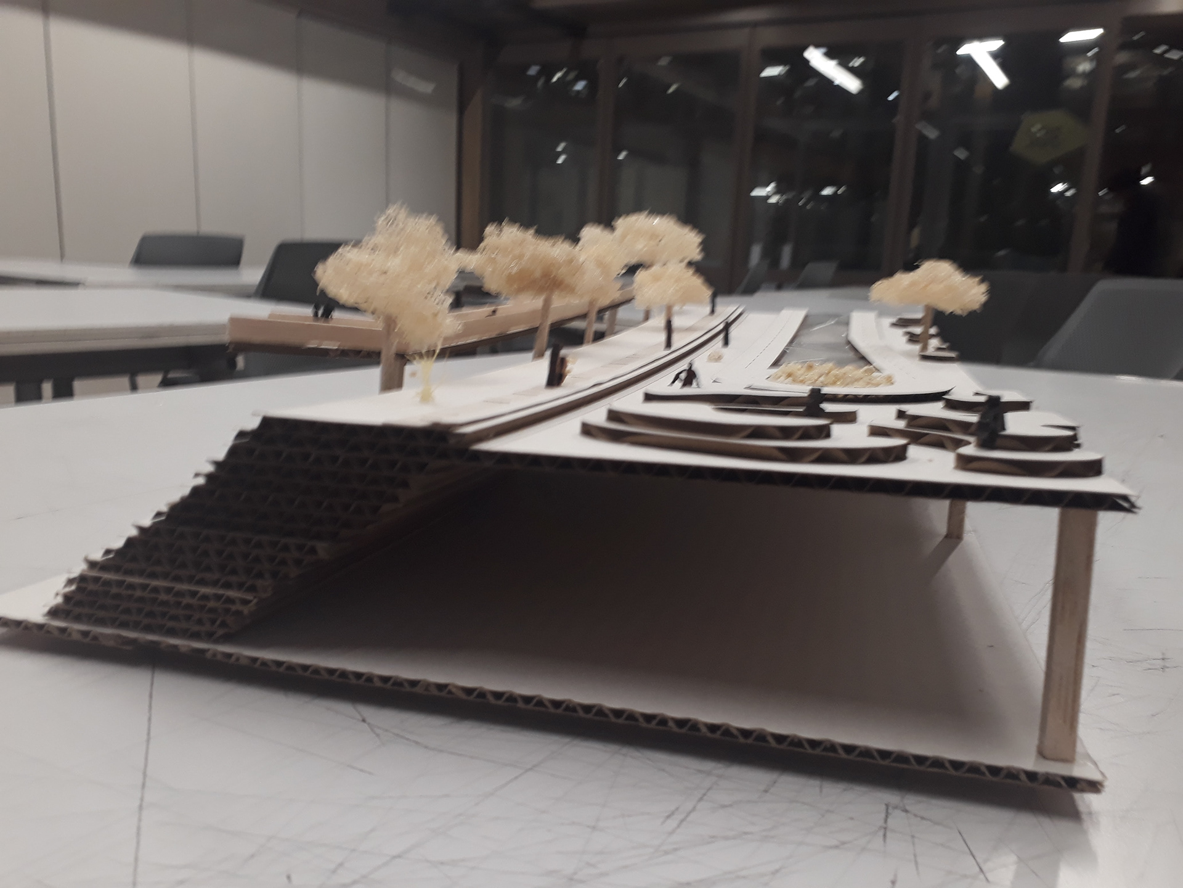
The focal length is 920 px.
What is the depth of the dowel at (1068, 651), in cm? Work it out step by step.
Edge pixels: (1077, 508), (1055, 760)
Actual size ≈ 5.1 cm
Apparent size = √((1077 - 1055)² + (760 - 508)²) = 253 px
Distance = focal length × actual size / apparent size = 920 × 5.1 / 253 = 18.5 cm
